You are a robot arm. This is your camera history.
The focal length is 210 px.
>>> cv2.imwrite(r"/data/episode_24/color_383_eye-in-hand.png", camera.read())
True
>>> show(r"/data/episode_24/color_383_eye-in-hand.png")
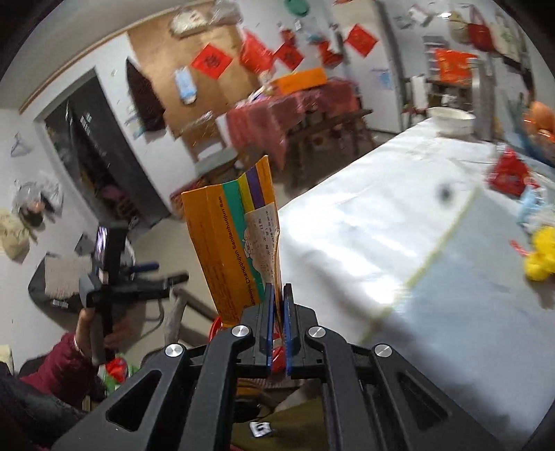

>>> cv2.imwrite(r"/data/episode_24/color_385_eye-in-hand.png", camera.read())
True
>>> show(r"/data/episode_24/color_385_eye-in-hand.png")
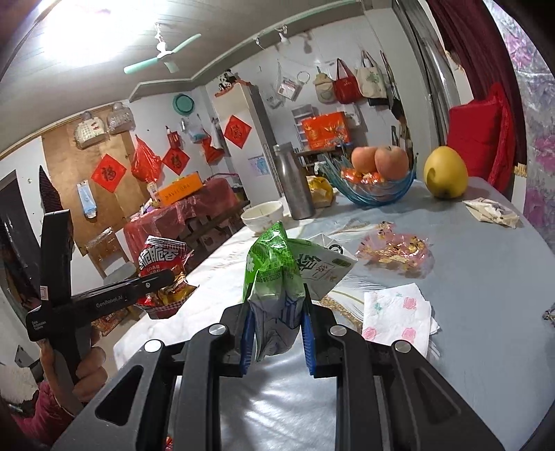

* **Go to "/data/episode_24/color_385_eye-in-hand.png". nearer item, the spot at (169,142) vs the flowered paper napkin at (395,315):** The flowered paper napkin at (395,315)
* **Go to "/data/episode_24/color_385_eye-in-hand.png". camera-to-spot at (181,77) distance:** 70.9 inches
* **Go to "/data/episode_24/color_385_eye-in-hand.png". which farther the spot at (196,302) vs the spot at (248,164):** The spot at (248,164)
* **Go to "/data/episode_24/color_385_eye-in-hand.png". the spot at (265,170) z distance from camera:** 89.7 inches
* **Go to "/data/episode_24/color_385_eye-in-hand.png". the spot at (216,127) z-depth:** 93.7 inches
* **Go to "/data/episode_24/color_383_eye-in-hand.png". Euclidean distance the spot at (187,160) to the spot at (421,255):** 77.3 inches
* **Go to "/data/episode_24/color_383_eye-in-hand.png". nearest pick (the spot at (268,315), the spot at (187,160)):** The spot at (268,315)
